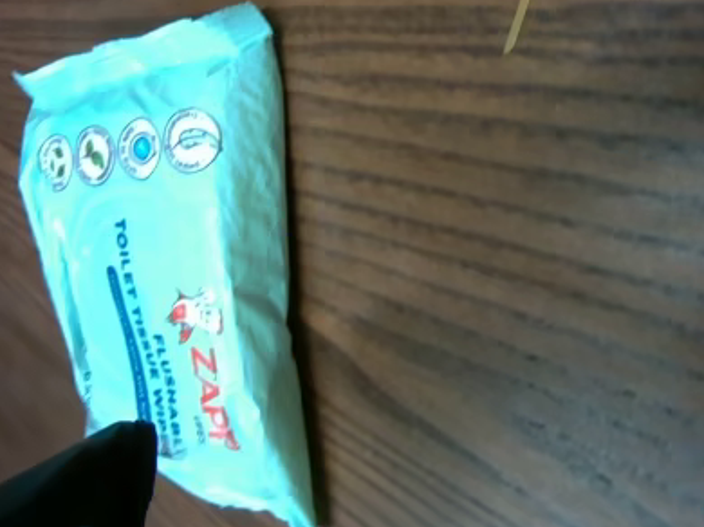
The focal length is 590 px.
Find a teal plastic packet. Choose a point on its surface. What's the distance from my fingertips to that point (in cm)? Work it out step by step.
Where the fingertips would meet: at (434, 455), depth ~ 9.5 cm
Teal plastic packet: at (154, 134), depth ~ 13.5 cm
Ahead = object depth - fingertip depth = 13.5 - 9.5 = 4.0 cm
Right of the fingertips ~ -6.5 cm
Down from the fingertips ~ -5.9 cm
Total distance = sqrt(ahead**2 + right**2 + down**2) = sqrt(4.0**2 + (-6.5)**2 + (-5.9)**2) = 9.6 cm
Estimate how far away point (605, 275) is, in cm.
10.4
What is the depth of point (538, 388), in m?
0.115
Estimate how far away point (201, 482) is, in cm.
15.1
